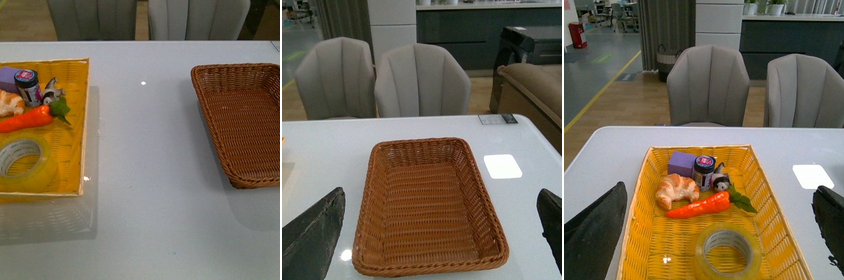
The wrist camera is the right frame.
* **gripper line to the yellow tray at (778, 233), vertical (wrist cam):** 27.9 centimetres down
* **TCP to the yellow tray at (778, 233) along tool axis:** 20.1 centimetres
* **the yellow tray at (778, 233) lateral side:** right
